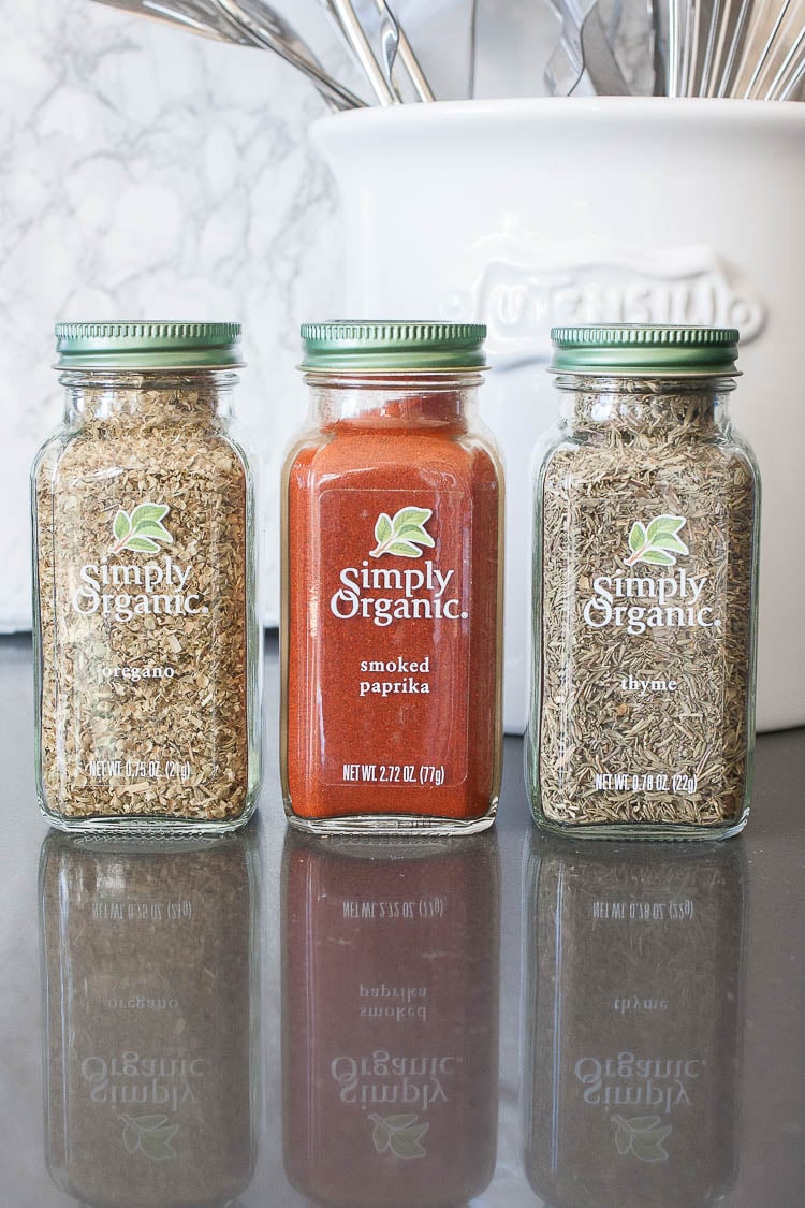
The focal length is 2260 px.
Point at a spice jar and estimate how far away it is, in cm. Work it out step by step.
Location: (643, 591)
Endpoints: (640, 838), (647, 330)
Size in pixels = sqrt((647 - 640)^2 + (838 - 330)^2) = 508 px
True size: about 11.3 cm
Depth = focal length * true size / size in pixels = 2260 * 11.3 / 508 = 50.3 cm
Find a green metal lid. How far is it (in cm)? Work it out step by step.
Location: (147, 346)
Endpoints: (56, 346), (239, 346)
Size in pixels = 239 - 56 = 183 px
True size: about 4.0 cm
Depth = focal length * true size / size in pixels = 2260 * 4.0 / 183 = 49.4 cm
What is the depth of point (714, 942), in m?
0.468
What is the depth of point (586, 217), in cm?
54.7
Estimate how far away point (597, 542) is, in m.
0.498
